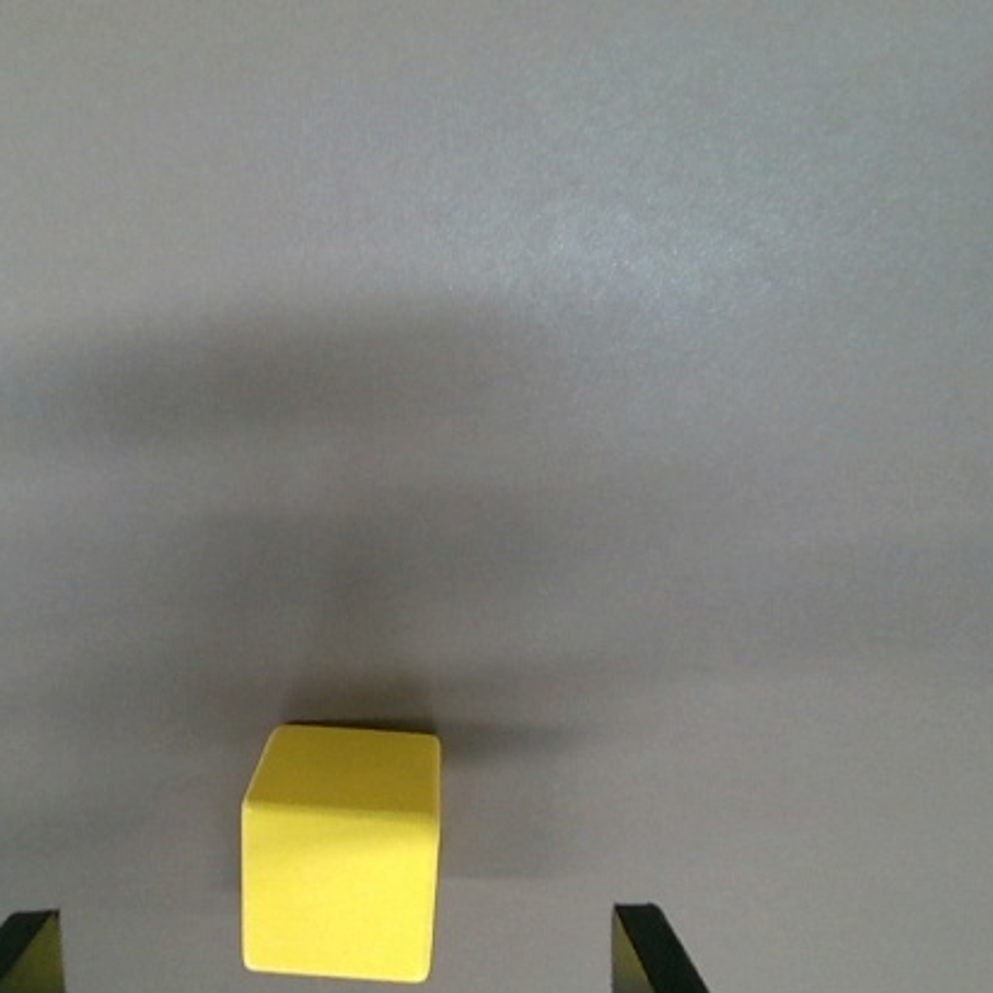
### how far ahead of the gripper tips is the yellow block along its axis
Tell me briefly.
That'd be 0.070 meters.

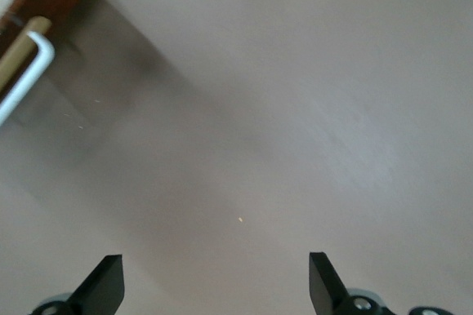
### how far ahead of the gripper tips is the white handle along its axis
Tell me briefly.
That'd be 0.250 meters.

